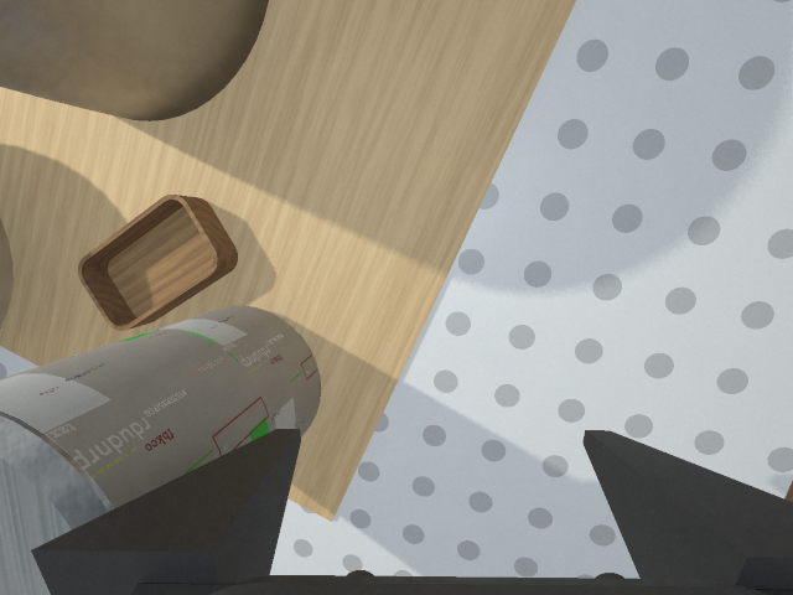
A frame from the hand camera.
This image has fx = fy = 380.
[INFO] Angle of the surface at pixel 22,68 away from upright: 2°
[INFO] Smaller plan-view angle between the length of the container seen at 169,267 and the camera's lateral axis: 30°
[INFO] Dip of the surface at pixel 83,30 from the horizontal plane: 89°
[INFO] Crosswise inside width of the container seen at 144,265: 3 cm
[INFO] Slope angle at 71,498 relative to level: 45°
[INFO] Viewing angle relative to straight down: 14°
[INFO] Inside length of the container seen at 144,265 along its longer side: 6 cm
